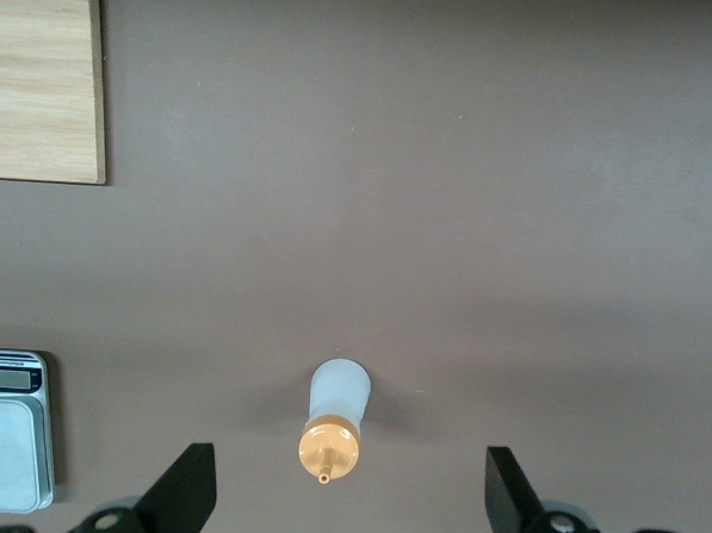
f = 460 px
The distance from the fingertips to the sauce bottle @ (333,421) is 25.1 cm.
